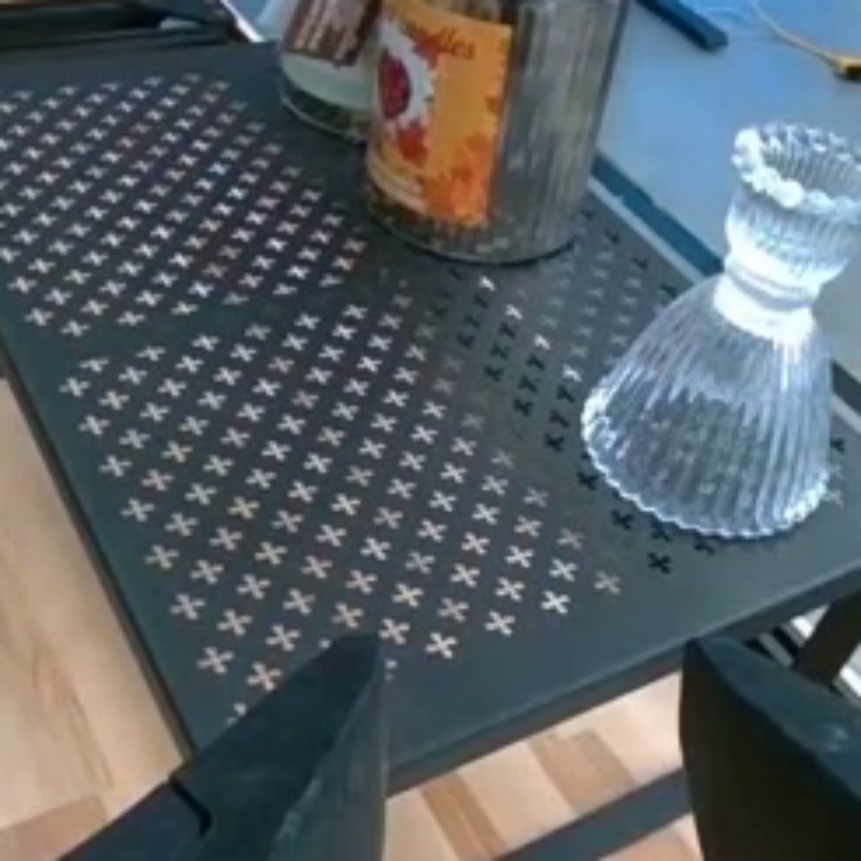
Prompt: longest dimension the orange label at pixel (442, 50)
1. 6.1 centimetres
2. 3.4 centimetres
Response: 1.

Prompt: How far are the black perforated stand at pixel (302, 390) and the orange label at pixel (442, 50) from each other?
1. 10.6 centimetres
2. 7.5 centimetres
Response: 1.

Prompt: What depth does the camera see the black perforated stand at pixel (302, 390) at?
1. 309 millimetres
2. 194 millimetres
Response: 1.

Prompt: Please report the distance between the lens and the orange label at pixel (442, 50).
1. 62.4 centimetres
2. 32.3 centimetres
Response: 2.

